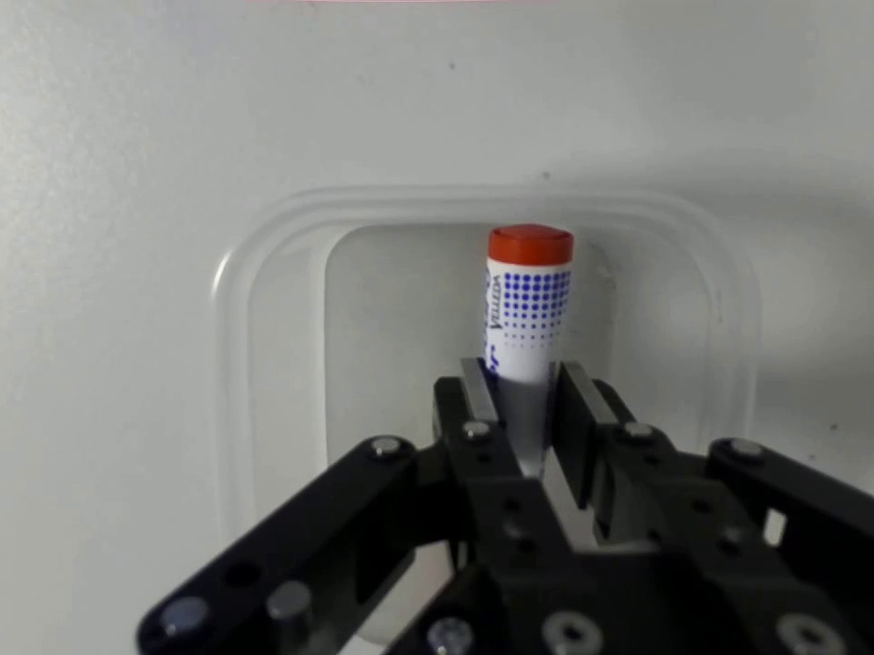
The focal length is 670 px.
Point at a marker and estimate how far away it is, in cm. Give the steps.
Position in the image: (530, 248)
Endpoints: (484, 347), (558, 352)
Size in pixels = √((558 − 484)² + (352 − 347)²) = 74 px
Actual size ≈ 1.8 cm
Depth = focal length × actual size ÷ size in pixels = 670 × 1.8 ÷ 74 = 16.3 cm
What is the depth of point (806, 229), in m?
0.18
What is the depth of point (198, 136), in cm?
18.4
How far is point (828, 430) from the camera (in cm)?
19.9
